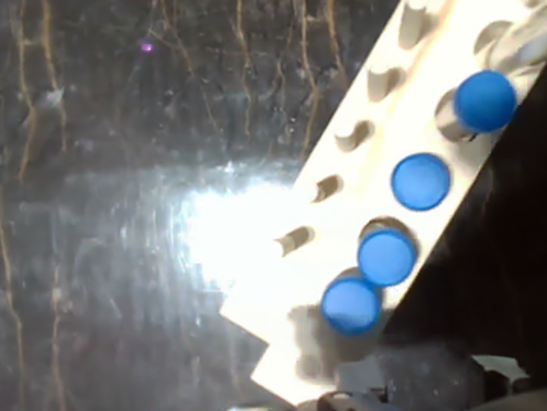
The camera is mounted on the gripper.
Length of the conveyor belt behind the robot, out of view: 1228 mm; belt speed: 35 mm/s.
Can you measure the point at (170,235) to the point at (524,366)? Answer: 19.2 cm
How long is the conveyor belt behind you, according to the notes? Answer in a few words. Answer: 1228 mm
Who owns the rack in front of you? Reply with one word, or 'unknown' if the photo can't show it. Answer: Unknown
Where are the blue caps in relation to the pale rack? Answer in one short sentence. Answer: The blue caps are on the pale rack.
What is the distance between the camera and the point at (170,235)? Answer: 35.8 cm
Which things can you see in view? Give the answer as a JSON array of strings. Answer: ["pale rack with holes", "blue caps", "dark streaked surface"]
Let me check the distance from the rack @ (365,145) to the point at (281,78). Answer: 5.7 cm
